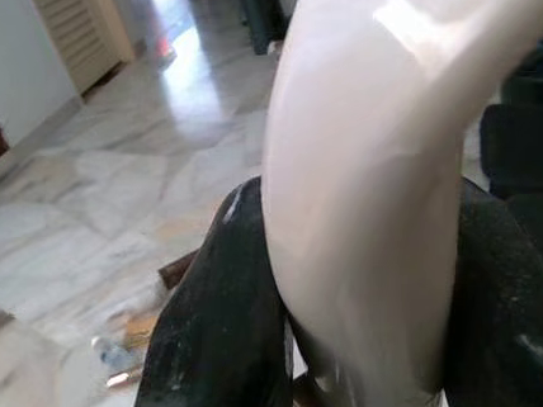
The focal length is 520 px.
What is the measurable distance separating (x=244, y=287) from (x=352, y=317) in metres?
0.01

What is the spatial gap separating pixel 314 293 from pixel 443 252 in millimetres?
15

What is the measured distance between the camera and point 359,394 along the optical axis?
0.222ft

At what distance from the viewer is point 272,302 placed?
6.0 cm

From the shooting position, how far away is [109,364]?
3.764 feet

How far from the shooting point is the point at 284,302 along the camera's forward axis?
62 millimetres

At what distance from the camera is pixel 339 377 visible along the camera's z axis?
66 millimetres

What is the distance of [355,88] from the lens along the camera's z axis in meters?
0.06

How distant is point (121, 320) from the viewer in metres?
1.26

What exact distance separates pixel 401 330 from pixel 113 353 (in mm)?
1215

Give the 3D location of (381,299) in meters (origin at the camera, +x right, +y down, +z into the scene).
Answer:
(0.012, 0.011, 0.056)

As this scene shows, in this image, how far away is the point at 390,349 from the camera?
6.1 cm

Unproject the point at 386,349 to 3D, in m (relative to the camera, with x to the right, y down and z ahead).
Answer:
(0.014, 0.017, 0.061)

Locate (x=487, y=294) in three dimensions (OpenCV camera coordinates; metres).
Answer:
(0.025, 0.011, 0.059)

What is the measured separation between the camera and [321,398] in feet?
0.23
